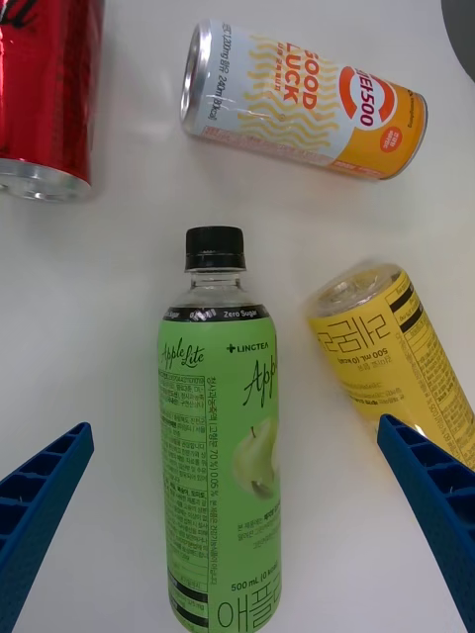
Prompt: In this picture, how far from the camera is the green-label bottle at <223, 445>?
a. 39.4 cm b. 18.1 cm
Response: b.

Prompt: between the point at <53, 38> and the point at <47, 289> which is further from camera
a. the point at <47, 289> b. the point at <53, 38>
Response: a.

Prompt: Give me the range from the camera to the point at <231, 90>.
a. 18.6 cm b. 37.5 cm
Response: a.

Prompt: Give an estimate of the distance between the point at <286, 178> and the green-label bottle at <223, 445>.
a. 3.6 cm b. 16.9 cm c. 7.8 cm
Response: b.

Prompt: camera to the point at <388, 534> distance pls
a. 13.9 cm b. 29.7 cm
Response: b.

